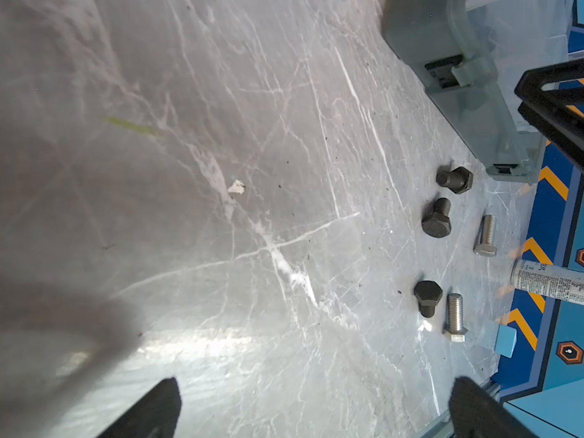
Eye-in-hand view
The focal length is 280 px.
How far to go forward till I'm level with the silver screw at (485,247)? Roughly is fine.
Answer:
26 cm
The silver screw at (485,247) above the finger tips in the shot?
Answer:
yes
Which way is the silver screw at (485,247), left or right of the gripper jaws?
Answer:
right
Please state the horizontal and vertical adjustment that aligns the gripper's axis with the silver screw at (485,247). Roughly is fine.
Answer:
right by 22 cm, then down by 9 cm
